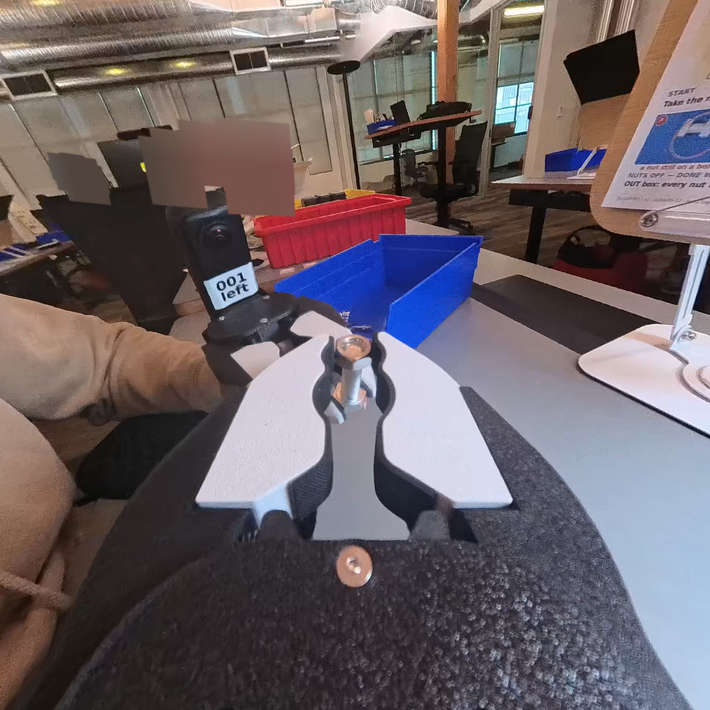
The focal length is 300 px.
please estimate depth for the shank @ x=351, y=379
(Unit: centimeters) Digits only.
15
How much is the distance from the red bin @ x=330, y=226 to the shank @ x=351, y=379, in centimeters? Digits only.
72
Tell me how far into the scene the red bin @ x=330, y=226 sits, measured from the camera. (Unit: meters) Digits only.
0.78
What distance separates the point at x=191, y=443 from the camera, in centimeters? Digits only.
8
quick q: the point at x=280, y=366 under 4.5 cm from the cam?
No
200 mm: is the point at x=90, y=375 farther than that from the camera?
Yes
